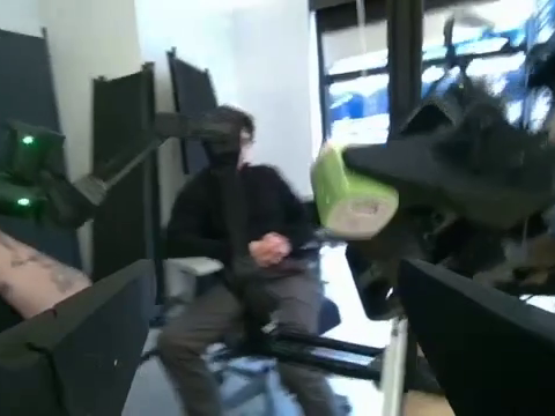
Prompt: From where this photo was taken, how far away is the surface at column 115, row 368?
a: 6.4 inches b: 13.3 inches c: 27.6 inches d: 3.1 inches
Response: d

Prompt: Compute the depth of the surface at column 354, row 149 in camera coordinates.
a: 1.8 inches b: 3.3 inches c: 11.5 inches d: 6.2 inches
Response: d

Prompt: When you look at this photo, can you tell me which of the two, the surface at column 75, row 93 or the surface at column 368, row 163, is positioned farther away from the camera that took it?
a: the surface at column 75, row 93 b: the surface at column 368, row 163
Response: a

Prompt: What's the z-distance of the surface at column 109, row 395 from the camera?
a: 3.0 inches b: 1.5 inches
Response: a

